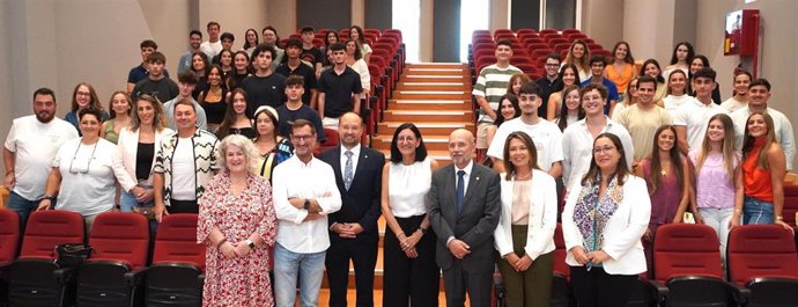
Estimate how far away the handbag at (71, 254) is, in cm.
508.2
